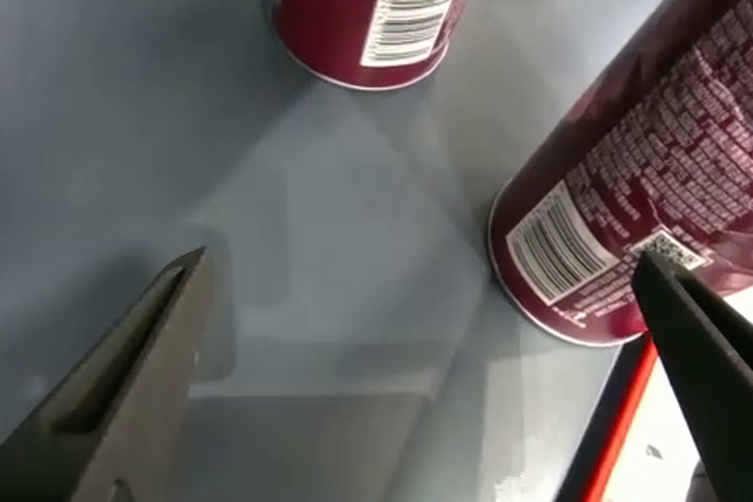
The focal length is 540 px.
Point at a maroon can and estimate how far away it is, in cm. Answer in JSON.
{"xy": [364, 33], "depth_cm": 15.3}
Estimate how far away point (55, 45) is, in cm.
15.7
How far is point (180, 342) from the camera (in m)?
0.104
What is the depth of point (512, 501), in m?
0.144
